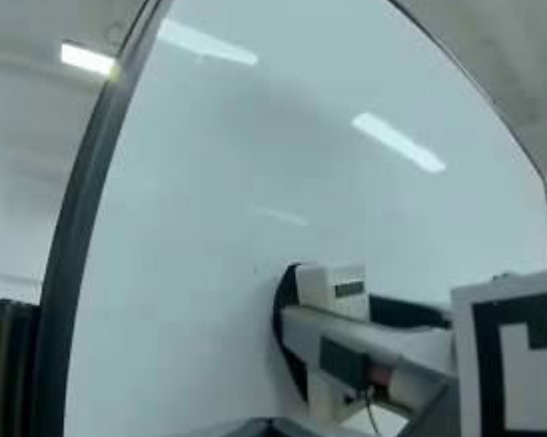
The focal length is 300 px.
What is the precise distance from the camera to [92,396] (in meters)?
0.138

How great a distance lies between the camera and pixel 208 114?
0.232 meters

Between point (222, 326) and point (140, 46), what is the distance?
0.220 m

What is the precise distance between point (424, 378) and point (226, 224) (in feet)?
0.519

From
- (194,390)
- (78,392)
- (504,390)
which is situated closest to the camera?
(504,390)

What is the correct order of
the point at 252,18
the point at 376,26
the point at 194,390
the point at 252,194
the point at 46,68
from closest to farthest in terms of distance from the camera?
the point at 194,390, the point at 252,194, the point at 252,18, the point at 376,26, the point at 46,68

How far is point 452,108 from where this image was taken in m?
0.508

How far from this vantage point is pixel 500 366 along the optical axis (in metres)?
0.077

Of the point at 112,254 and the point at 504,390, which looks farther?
the point at 112,254

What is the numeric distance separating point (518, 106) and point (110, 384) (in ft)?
12.418

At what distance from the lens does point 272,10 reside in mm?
309

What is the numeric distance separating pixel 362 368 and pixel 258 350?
9.2cm

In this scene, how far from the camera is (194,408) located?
0.552 ft

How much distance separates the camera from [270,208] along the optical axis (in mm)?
241

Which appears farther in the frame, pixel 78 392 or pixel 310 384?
pixel 310 384

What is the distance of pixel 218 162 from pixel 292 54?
165 mm

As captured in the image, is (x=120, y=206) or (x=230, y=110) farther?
(x=230, y=110)

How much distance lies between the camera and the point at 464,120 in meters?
0.529

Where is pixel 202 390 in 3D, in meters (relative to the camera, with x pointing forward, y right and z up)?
(0.175, -0.046, -0.112)

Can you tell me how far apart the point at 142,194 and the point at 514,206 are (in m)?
0.776

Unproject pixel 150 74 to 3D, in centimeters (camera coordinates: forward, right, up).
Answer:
(21.3, -9.1, 11.2)

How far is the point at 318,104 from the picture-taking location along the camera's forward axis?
1.000 feet

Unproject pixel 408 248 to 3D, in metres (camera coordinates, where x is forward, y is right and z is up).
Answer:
(0.332, 0.155, -0.032)
